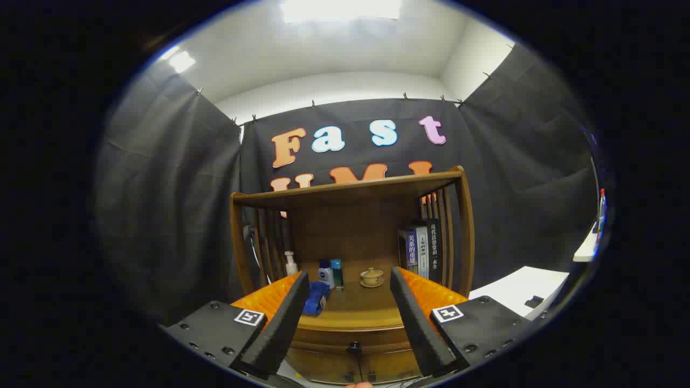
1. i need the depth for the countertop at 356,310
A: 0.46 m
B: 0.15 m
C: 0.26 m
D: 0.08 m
A: 0.46 m
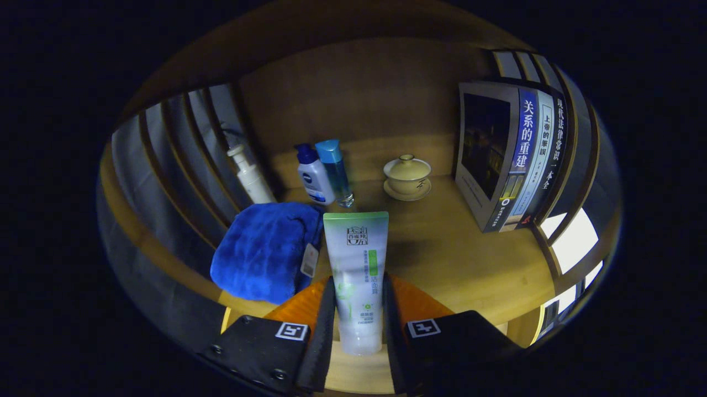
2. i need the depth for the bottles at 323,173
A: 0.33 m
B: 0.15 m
A: 0.33 m
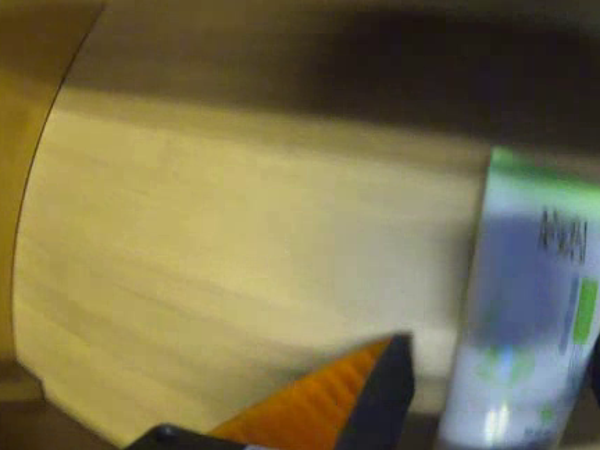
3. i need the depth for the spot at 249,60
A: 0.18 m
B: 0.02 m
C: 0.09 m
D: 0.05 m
A: 0.18 m
